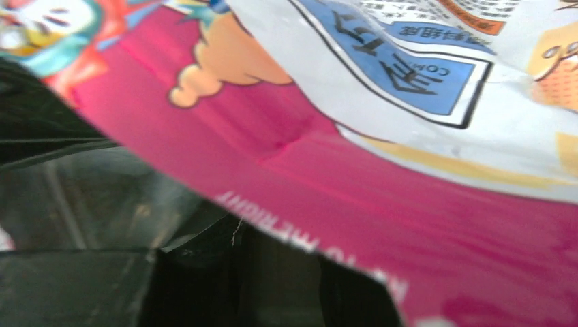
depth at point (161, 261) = 4.0 centimeters
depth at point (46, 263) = 3.4 centimeters
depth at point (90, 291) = 3.1 centimeters
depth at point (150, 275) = 3.8 centimeters
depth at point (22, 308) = 3.0 centimeters
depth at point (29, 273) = 3.3 centimeters
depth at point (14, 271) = 3.3 centimeters
